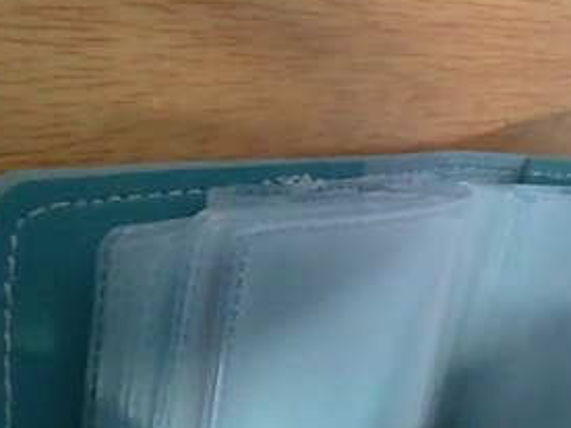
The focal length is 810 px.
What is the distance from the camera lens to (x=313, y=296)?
0.108 m

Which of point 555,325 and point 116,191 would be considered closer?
point 116,191

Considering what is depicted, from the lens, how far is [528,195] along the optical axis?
0.492 ft

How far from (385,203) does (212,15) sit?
0.115ft

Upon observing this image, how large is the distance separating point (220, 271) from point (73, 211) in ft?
0.058

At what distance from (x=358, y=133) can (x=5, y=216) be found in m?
0.058

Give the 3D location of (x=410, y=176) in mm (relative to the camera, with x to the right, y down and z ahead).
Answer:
(21, -6, 137)

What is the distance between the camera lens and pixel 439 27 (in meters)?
0.137

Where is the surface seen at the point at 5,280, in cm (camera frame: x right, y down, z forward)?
(-3.0, 0.7, 9.4)

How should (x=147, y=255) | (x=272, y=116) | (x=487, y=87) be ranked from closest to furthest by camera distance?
(x=147, y=255), (x=272, y=116), (x=487, y=87)

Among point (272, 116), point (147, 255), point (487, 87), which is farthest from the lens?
point (487, 87)

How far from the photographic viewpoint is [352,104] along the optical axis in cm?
12.8

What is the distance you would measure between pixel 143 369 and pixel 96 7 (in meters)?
0.042

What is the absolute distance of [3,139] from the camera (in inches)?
3.72

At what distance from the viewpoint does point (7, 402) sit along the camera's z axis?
0.098 meters

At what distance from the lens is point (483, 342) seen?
157 millimetres

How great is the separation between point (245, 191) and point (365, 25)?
0.034 meters

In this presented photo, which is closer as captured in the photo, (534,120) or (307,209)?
(307,209)

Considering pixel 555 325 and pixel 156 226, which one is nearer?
pixel 156 226

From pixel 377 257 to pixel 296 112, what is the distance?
0.025 meters

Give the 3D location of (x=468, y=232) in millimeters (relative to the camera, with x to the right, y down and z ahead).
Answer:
(32, 3, 139)

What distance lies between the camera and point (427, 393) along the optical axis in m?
0.138

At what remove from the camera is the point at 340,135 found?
128 mm
